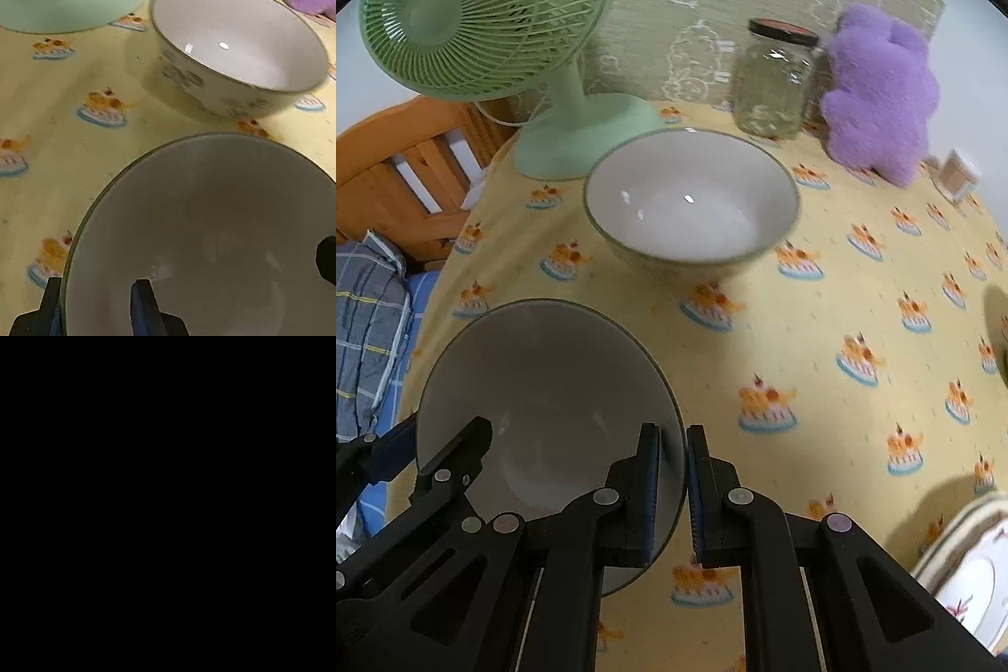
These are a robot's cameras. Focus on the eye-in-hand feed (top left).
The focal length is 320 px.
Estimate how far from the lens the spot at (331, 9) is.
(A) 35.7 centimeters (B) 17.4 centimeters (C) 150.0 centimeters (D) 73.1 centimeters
(A) 35.7 centimeters
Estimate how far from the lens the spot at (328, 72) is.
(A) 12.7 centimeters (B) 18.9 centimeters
(B) 18.9 centimeters
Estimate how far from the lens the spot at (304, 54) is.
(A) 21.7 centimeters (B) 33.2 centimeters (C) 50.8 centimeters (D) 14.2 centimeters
(A) 21.7 centimeters
